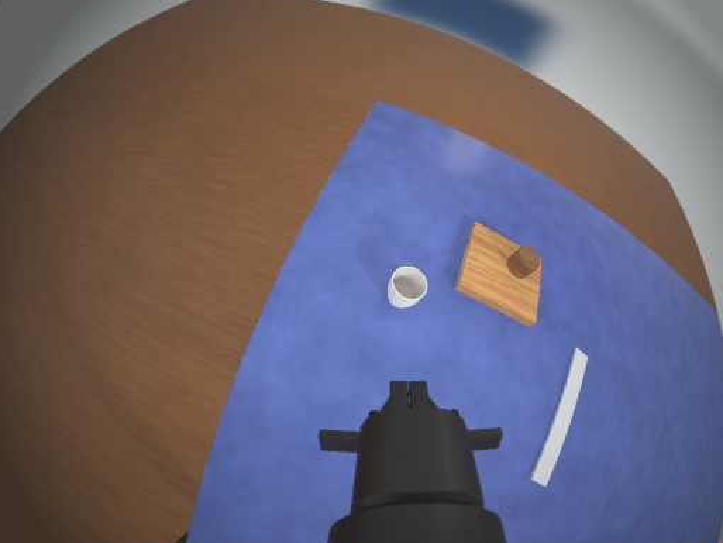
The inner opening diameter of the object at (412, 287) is 44 millimetres.
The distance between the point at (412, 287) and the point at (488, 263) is 139 millimetres.
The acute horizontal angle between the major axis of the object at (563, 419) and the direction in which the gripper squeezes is 58°.
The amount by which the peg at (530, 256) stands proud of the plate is 36 millimetres.
